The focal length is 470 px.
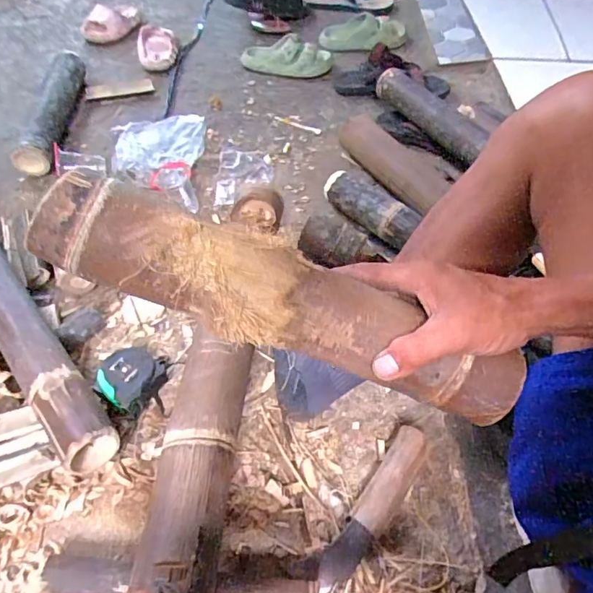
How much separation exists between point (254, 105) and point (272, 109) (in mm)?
43

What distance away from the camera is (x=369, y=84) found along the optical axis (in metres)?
1.066

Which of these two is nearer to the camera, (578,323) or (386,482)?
(578,323)

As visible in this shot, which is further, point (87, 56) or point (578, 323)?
point (87, 56)

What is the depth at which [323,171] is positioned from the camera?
0.923 metres

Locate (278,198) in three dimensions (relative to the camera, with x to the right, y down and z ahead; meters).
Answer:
(-0.028, -0.151, 0.734)

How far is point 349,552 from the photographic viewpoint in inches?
21.14

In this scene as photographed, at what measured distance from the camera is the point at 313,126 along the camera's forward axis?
102.7 cm

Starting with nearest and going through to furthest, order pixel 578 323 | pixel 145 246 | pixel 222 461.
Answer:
pixel 145 246 < pixel 578 323 < pixel 222 461

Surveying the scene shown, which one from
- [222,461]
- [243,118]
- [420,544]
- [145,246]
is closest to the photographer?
[145,246]

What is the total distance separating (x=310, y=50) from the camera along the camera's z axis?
3.703ft

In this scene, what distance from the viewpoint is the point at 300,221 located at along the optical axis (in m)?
0.858

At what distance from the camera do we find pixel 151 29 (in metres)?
1.156

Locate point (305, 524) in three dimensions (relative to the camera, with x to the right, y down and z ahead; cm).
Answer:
(1.0, 26.4, 54.8)

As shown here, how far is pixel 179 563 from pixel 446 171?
80.7 cm

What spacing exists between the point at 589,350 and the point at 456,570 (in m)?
0.304

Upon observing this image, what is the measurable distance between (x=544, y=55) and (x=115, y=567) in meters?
1.297

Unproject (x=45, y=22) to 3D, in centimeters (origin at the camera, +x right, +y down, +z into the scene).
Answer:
(-63.5, -69.3, 120.1)

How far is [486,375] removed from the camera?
1.131ft

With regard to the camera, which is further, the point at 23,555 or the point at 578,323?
the point at 23,555

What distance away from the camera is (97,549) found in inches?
20.59

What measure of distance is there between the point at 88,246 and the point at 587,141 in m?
0.390

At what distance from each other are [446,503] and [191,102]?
3.132 ft
